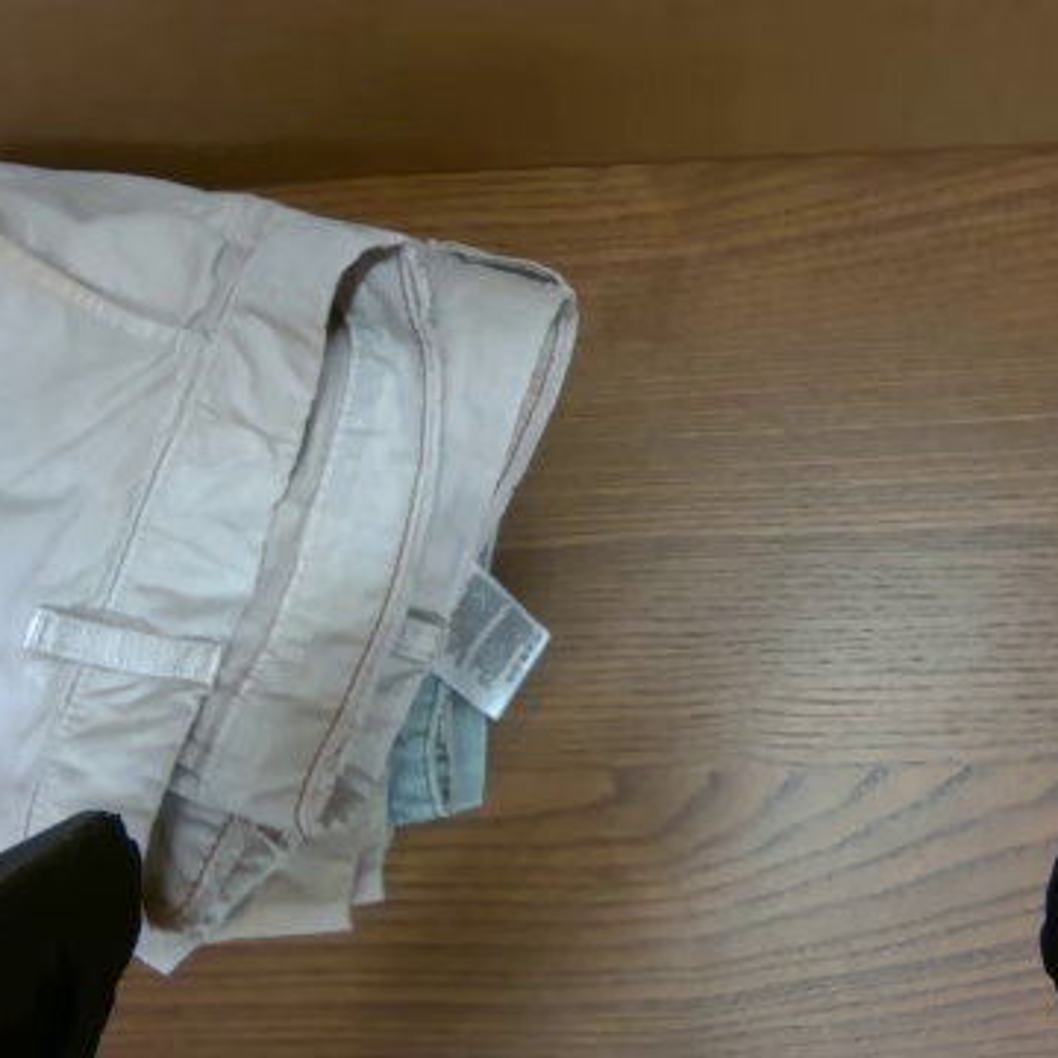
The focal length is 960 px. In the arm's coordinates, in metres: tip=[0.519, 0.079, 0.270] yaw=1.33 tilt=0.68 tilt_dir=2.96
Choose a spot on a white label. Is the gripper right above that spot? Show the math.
White label: at (495, 636)
Going straight down, the gripper lands at: (627, 777)
Error right in the picture ≈ -0.045 m
Error up in the picture ≈ 0.048 m
Picture right, in the arm's axes = (cos(yaw), sin(yaw)) = (cos(1.33), sin(1.33)) = (0.238, 0.971)
Picture up, in the arm's axes = (-sin(yaw), cos(yaw)) = (-0.971, 0.238)
Move = error right * picture right + error up * picture up = -0.045 * (0.238, 0.971) + 0.048 * (-0.971, 0.238) = (-0.057, -0.032) m
Goal = tip + move = (0.519, 0.079) + (-0.057, -0.032) = (0.462, 0.047) m
Distance to move = sqrt((-0.057)^2 + (-0.032)^2) = 0.065 m
Lined up (within 0.02 m)? 0.065 >= 0.02, so no
